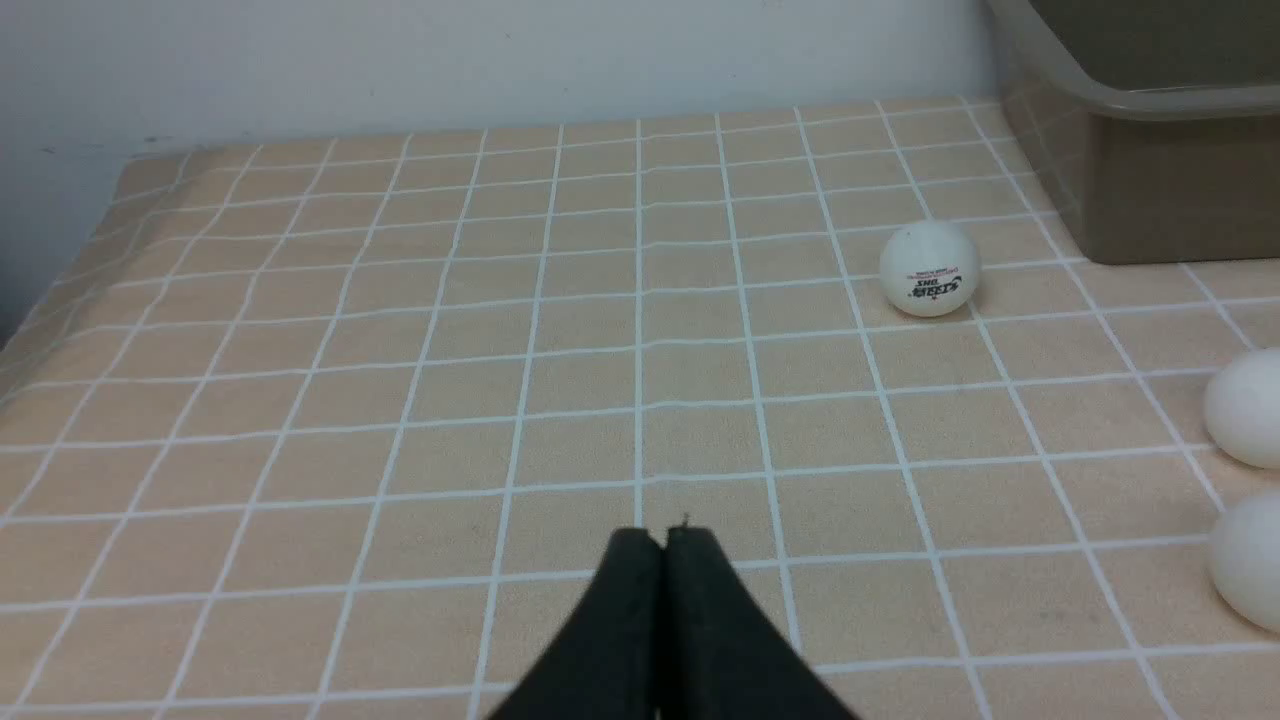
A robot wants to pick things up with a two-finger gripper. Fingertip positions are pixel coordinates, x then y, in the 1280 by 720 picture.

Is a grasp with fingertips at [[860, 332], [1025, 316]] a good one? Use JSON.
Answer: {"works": false, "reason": "slips"}

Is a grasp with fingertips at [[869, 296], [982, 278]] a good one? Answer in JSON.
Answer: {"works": true}

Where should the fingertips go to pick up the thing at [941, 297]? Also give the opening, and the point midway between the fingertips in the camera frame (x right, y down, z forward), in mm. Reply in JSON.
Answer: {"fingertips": [[850, 300], [1010, 288]], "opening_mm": 66, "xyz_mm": [120, -33, 380]}

